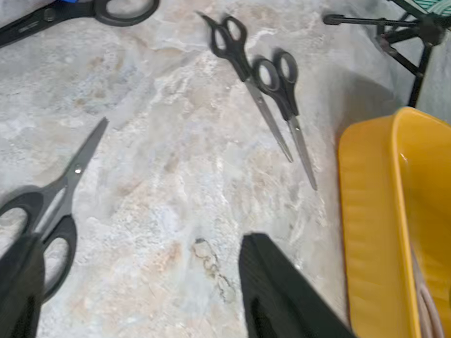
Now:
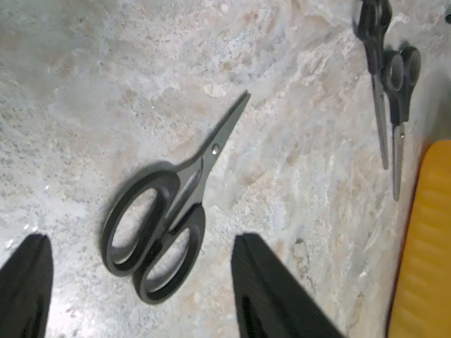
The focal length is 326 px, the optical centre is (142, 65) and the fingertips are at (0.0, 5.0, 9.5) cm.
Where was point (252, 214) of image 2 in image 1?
[136, 221]
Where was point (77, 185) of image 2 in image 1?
out of view
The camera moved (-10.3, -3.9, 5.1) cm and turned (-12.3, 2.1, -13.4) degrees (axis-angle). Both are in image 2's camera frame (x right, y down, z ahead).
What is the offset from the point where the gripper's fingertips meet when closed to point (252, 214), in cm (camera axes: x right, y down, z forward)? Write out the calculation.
Same point in image 1: (136, 221)
Lens distortion: small
Without the rotation = (136, 221) rotated by (12.3, -2.1, 13.4) degrees = (99, 136)
Disparity in x = 99 - 252 = -153 px
Pixels from centre = 99 - 142 = -43 px
Depth = (focal length · move right - pixels from centre · move ahead) / disparity = (326 · (-10.3) - (-43) · 5.1) / (-153) = (-3357.8 - (-219.3)) / (-153) = -3138.5 / (-153) = 20.5 cm
Right of the camera ≈ 7.0 cm
Down from the camera ≈ 8.8 cm
Offset = (right, down, depth) - fingertips = (7.0, 8.8, 20.5) - (0.0, 5.0, 9.5) = (7.0, 3.8, 11.0) cm
Between the fingers? no
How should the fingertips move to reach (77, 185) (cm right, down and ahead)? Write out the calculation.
Same point in image 1: out of view, so can't triangulate
Depth ≈ 14.5 cm
Right of the camera ≈ -2.9 cm
Down from the camera ≈ 5.0 cm
Offset = (right, down, depth) - fingertips = (-2.9, 5.0, 14.5) - (0.0, 5.0, 9.5) = (-2.9, 0.0, 5.0) cm
Between the fingers? no
